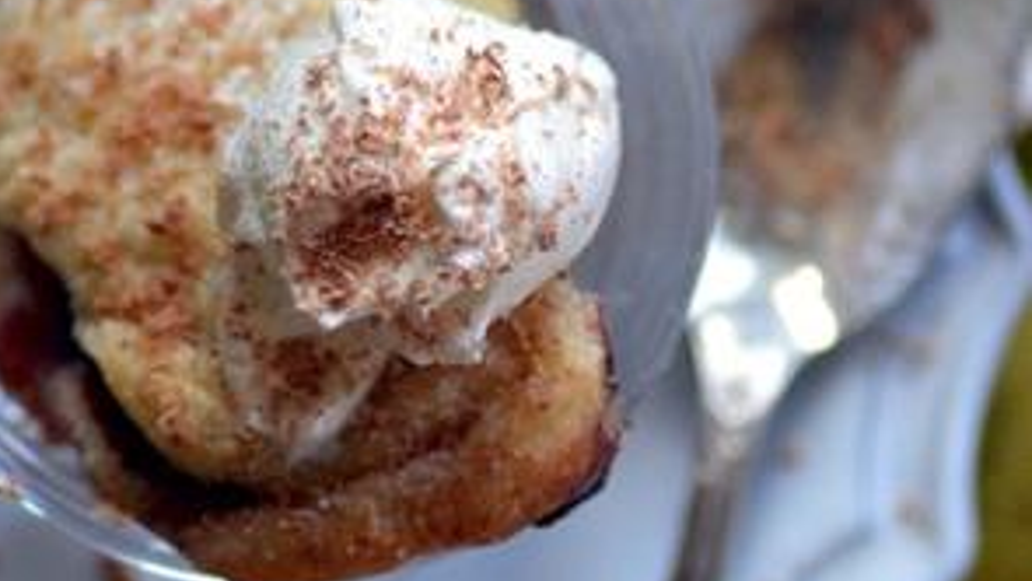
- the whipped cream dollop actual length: 3.9 cm
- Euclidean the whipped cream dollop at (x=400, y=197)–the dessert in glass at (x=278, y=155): 1.1 cm
